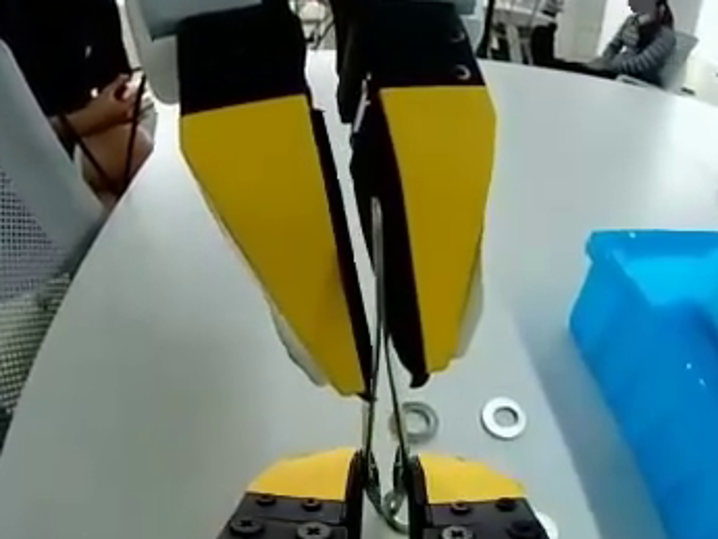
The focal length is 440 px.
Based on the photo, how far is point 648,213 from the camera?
30.1 centimetres

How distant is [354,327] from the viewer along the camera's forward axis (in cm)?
6.5

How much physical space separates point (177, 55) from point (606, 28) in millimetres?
4715

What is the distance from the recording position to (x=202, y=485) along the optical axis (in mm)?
138

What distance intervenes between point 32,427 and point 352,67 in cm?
19.1

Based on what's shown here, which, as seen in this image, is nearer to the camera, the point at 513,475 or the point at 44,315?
the point at 513,475

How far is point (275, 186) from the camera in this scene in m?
0.063

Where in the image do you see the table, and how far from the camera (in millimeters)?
(140, 413), 159 millimeters

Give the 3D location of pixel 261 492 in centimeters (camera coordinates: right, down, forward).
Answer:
(-2.1, 4.7, 8.4)

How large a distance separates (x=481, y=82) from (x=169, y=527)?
0.160 metres

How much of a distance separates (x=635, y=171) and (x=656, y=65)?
188.1 centimetres

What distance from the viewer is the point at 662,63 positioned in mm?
1563

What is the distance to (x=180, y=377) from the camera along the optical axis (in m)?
0.175

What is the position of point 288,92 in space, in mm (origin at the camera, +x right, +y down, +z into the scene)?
(-11, -27, 63)

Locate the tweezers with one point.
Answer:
(377, 373)

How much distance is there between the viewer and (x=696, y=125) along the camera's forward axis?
1.806 ft

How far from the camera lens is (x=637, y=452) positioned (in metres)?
0.143

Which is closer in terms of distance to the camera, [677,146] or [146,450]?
[146,450]

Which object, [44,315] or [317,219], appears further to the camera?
[44,315]
